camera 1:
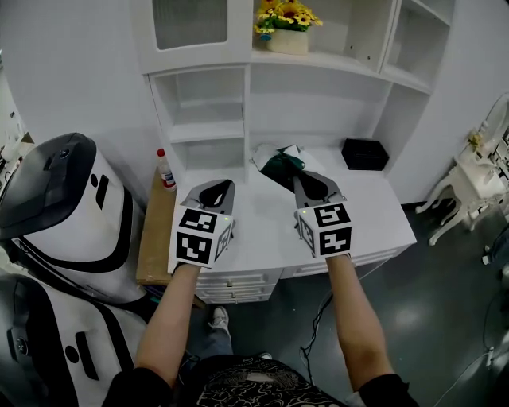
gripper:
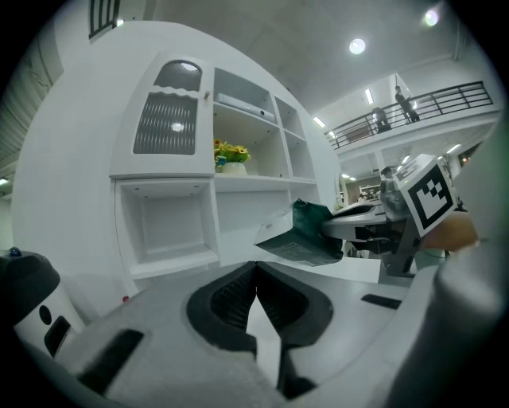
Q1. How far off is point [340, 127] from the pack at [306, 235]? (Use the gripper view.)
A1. 5.31 m

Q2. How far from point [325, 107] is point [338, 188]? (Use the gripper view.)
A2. 3.53 m

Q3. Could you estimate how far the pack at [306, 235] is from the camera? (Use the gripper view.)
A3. 0.16 m

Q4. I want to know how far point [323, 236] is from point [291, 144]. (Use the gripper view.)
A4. 0.80 m

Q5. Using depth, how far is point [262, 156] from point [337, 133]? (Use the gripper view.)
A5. 4.91 m

